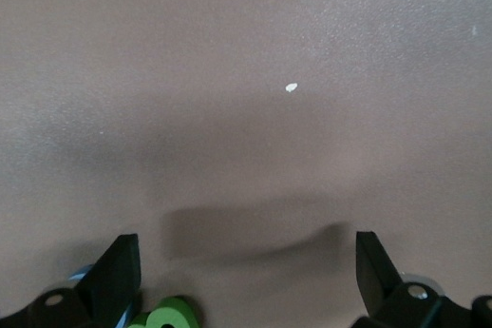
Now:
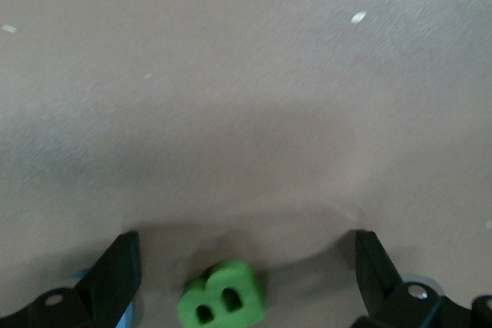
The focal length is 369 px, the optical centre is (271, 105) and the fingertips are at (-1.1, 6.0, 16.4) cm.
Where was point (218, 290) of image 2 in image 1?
[157, 326]
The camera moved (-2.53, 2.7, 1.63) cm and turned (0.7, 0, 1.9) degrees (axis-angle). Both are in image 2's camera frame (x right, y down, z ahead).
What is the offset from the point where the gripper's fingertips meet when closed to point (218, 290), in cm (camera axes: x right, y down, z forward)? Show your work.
In image 1: (157, 326)
Lens distortion: small
With the camera's turn undone = (157, 326) rotated by (-0.7, 0, -1.9) degrees = (164, 336)
Parallax in x = 164 - 218 = -54 px
Pixels from centre = 164 - 271 = -107 px
Depth = (focal length * move right - pixels from centre * move ahead) / parallax = (369 * (-2.53) - (-107) * 1.63) / (-54) = (-933.57 - (-174.41)) / (-54) = -759.16 / (-54) = 14.1 cm
Right of the camera: about -2.1 cm
Down from the camera: about 7.2 cm
From the fingertips = (right, down, depth) - fingertips = (-2.1, 7.2, 14.1) - (-1.1, 6.0, 16.4) = (-1.0, 1.2, -2.3) cm
Between the fingers? yes
